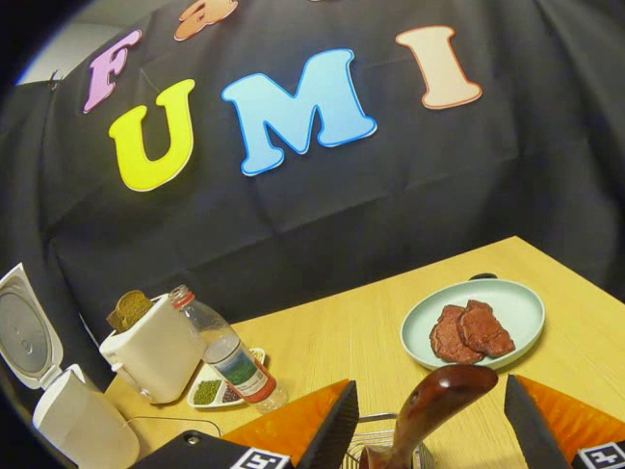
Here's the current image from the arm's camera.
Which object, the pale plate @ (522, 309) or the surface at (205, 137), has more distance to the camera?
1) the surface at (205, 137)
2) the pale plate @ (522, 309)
1
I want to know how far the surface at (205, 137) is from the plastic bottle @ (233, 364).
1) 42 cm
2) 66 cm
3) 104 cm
2
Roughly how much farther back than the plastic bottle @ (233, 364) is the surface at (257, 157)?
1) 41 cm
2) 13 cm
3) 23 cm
1
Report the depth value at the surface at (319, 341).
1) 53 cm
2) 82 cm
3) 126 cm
1
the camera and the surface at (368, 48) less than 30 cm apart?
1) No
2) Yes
1
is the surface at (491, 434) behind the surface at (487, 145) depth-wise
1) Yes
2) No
2
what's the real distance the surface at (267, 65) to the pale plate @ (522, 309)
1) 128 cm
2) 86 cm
2
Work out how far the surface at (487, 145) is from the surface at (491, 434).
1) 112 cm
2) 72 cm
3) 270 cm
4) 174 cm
2
